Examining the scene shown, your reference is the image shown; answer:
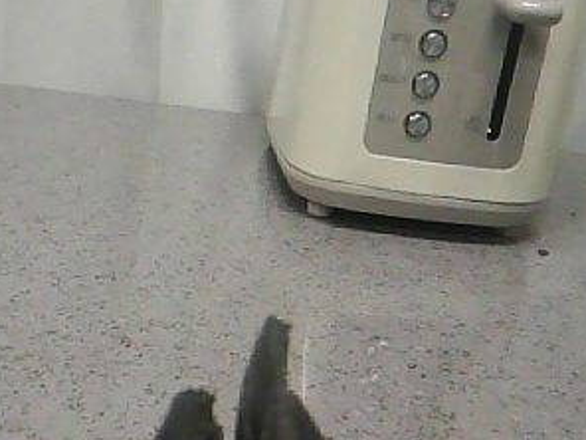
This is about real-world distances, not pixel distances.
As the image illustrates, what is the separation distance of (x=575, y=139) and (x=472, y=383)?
465 mm

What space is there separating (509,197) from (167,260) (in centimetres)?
18.8

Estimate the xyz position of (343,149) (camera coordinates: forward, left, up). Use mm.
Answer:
(507, -26, 37)

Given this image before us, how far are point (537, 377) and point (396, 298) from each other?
7.9cm

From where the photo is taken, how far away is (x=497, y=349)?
0.40 metres

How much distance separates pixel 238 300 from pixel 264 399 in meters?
0.29

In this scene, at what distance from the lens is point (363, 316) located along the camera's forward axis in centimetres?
41.4

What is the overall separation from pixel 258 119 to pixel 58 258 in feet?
1.16

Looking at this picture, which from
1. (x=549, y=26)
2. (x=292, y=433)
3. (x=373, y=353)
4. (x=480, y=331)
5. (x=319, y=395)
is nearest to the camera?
(x=292, y=433)

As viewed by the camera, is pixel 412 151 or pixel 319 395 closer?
pixel 319 395

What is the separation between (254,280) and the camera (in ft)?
1.43

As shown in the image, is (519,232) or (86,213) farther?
(519,232)

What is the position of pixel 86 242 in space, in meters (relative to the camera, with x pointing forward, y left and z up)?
(0.453, 0.097, -0.011)

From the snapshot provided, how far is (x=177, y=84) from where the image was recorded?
29.90 inches

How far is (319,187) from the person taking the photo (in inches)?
20.29

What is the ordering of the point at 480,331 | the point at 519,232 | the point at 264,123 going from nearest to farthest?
the point at 480,331
the point at 519,232
the point at 264,123

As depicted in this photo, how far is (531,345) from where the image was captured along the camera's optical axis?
41.1 centimetres

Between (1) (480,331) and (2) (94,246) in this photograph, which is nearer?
(1) (480,331)

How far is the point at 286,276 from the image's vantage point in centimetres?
44.7

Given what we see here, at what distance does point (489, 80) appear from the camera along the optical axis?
1.622 ft

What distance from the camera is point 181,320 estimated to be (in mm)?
385

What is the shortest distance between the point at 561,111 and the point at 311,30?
0.14 metres

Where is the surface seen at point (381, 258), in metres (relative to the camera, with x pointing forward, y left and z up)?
(0.489, -0.044, -0.019)
